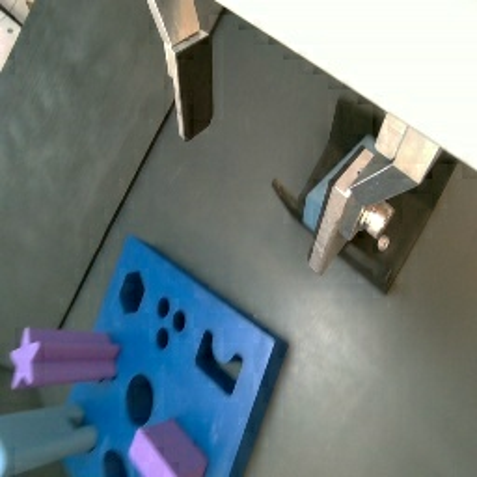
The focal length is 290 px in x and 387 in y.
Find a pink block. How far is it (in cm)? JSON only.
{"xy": [164, 449], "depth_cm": 26.3}
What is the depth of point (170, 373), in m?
0.324
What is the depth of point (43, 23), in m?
0.407
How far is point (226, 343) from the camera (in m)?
0.301
